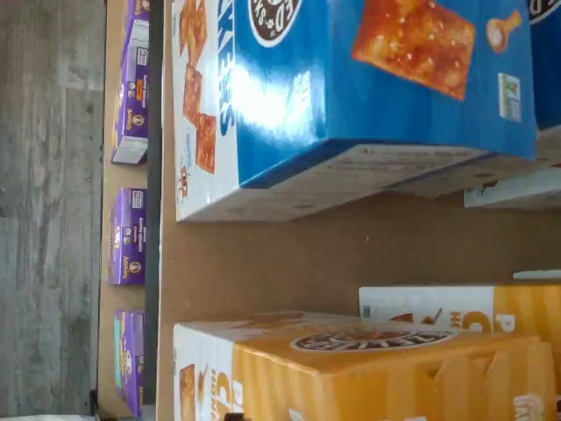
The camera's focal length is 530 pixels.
What's the camera's distance to the spot at (422,57)? Answer: Roughly 14.2 centimetres
Estimate depth: the spot at (436,27). Answer: Roughly 14.5 centimetres
How distant is the spot at (46,406) from the spot at (436,27)? Answer: Roughly 98.9 centimetres
How much distance separates the camera from the spot at (46,406)? Answer: Roughly 93.2 centimetres
The spot at (469,202) closer than 20 centimetres to the lens? Answer: Nope
closer one? the spot at (311,96) / the spot at (411,226) Answer: The spot at (311,96)
